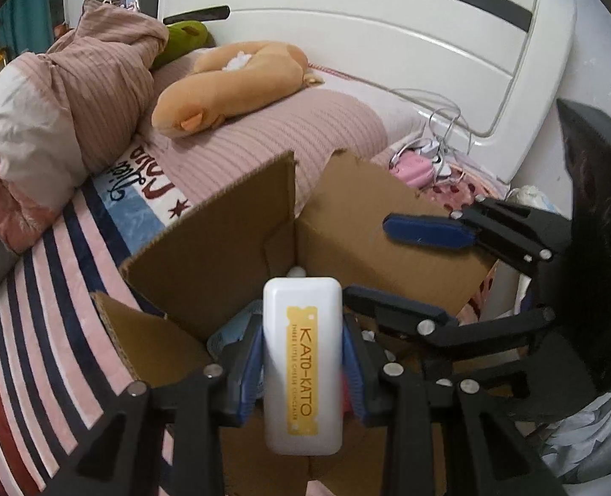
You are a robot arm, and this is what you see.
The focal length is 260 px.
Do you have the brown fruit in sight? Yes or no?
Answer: no
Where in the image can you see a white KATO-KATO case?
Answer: 302,365
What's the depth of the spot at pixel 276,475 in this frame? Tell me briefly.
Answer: Maybe 3.8 inches.
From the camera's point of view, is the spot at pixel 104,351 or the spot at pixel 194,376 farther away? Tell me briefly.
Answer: The spot at pixel 104,351 is further.
